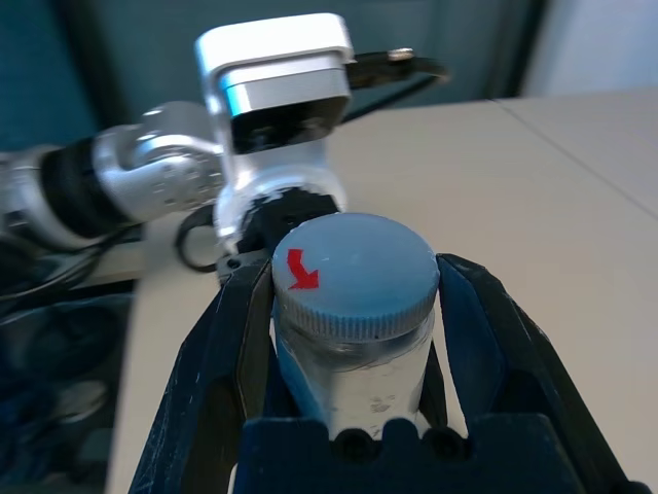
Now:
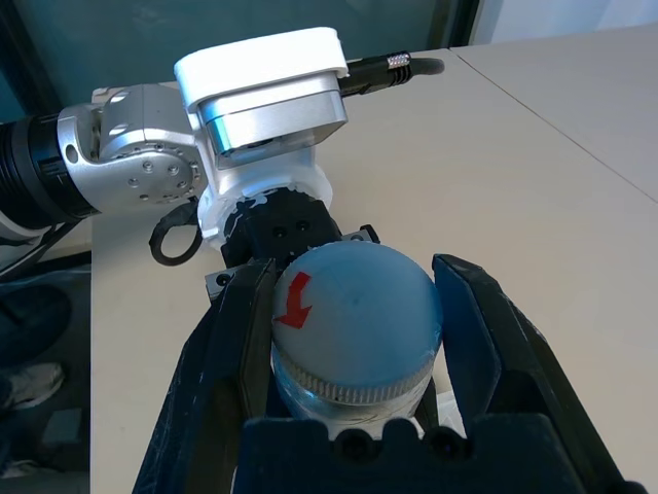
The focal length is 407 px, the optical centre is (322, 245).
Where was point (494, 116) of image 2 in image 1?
[537, 164]
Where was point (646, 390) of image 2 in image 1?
out of view
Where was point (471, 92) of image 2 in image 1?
[515, 140]
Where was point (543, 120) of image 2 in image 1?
[590, 170]
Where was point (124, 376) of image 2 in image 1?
[152, 385]
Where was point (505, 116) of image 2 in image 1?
[549, 164]
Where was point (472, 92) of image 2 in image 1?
[516, 140]
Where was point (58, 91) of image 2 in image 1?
hidden
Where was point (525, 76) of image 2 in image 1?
[574, 127]
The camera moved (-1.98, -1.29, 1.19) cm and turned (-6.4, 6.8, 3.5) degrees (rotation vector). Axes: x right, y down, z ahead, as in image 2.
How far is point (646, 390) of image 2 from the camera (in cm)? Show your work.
In image 1: out of view, so can't triangulate
Estimated depth ≈ 31.9 cm
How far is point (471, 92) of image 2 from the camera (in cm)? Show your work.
In image 1: (515, 140)
Lens distortion: small
Corrected for the turn = (515, 140) rotated by (6.4, -6.8, -3.5) degrees = (457, 86)
Parallax in x = 457 − 471 = -14 px
Pixels from centre = 457 − 322 = 135 px
Depth = (focal length × move right − pixels from centre × move ahead) / parallax = (407 × (-1.98) − 135 × 1.19) / (-14) = (-805.86 − 160.65) / (-14) = -966.51 / (-14) = 69.0 cm
